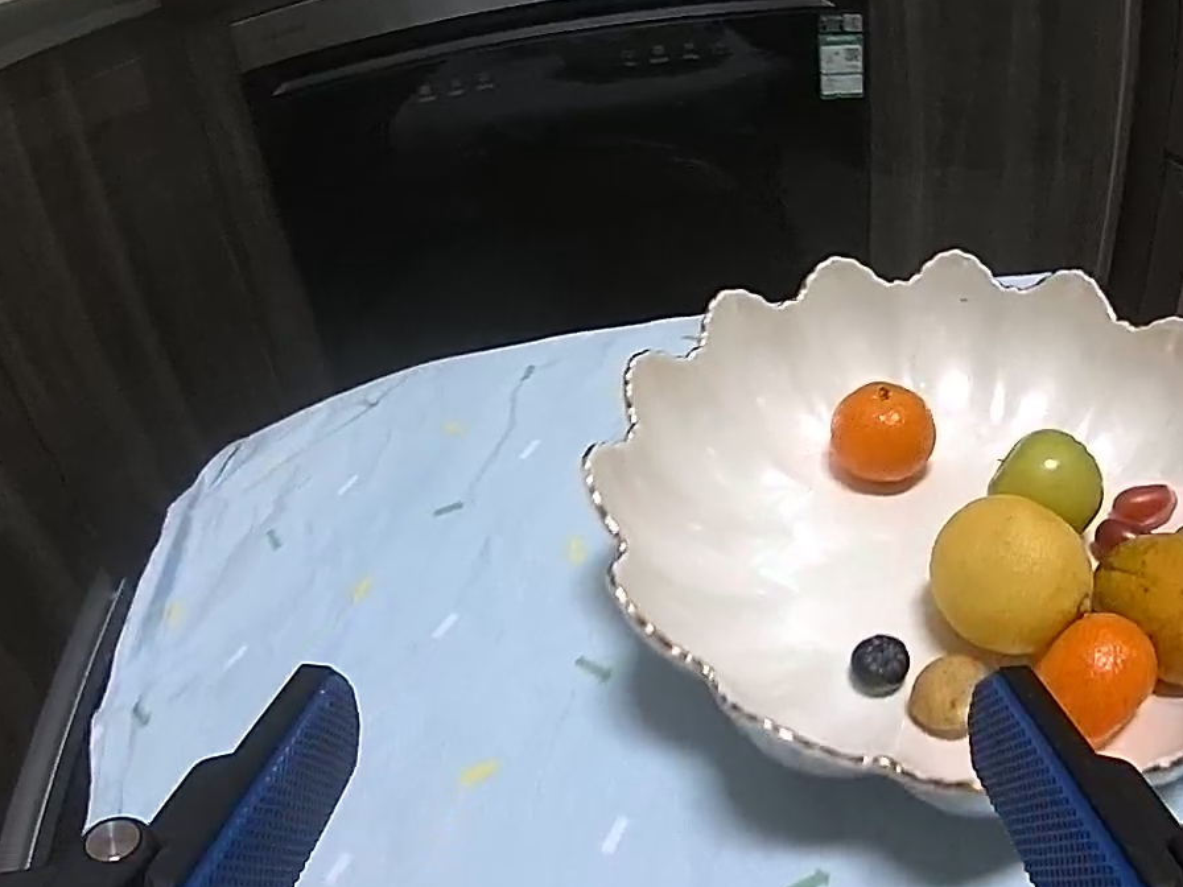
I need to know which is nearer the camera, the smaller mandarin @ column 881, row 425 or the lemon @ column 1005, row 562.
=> lemon
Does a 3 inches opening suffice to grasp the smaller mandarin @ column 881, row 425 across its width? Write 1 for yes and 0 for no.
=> 1
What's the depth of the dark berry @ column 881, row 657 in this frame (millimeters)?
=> 267
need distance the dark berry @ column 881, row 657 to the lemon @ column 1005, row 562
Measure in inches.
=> 2.1
